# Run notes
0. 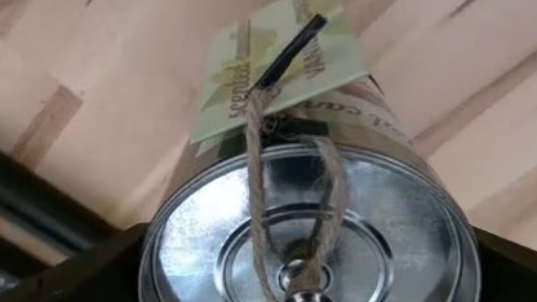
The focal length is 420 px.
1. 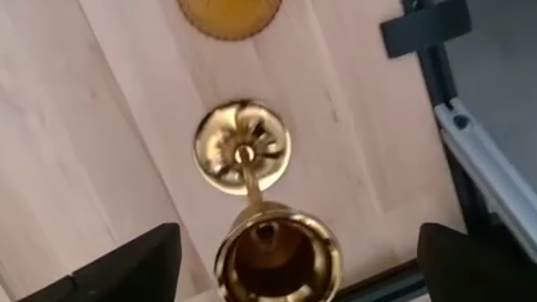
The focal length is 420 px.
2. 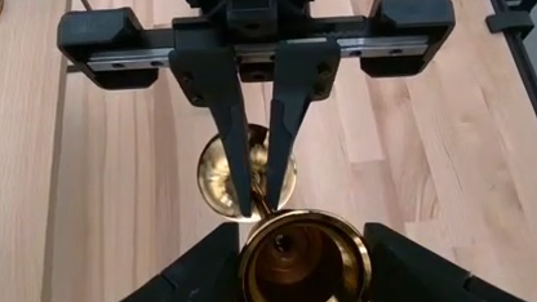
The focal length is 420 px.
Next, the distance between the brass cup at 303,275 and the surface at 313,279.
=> The Euclidean distance from the brass cup at 303,275 to the surface at 313,279 measures 0.1 inches.
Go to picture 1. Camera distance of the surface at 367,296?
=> The surface at 367,296 appears at a camera distance of 12.2 inches.
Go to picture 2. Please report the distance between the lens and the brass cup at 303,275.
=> From the lens, the brass cup at 303,275 is about 4.3 inches away.
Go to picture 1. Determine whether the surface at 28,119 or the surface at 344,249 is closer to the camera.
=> In the comparison between the surface at 28,119 and the surface at 344,249, the closer to the camera is the surface at 28,119.
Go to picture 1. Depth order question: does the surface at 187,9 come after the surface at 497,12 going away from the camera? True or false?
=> False
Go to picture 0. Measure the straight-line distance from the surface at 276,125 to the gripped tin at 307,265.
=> The segment joining the surface at 276,125 and the gripped tin at 307,265 has a length of 1.2 inches.
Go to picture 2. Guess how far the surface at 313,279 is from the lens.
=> The estimated depth of the surface at 313,279 from the camera is 4.2 inches.
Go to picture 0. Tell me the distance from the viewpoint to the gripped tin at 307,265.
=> Seen from the camera, the gripped tin at 307,265 lies at a depth of 3.3 inches.
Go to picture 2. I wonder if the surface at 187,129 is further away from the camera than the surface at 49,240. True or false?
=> True
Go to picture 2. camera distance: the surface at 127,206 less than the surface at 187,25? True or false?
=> False
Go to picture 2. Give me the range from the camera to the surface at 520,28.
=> In camera coordinates, the surface at 520,28 has a depth of 22.8 inches.
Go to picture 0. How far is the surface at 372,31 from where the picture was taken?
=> The distance between the lens and the surface at 372,31 is 7.2 inches.
